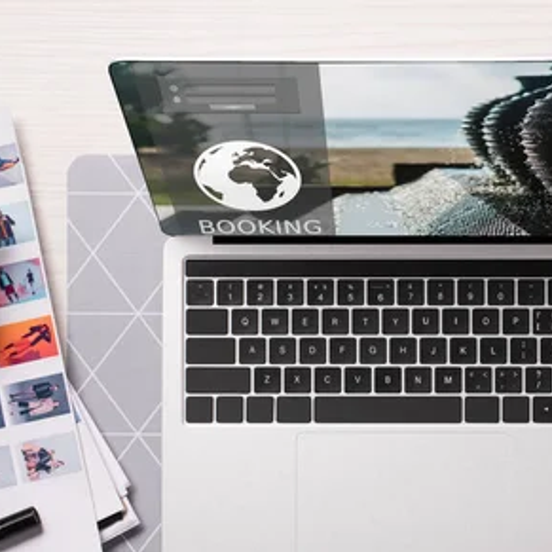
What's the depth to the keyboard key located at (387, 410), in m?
~1.005 metres.
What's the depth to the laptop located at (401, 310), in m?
~1.008 metres.
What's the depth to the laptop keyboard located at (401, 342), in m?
~1.006 metres.
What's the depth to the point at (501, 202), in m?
~0.970 metres.
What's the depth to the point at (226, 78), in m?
~0.890 metres.
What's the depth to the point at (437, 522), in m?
~1.008 metres.
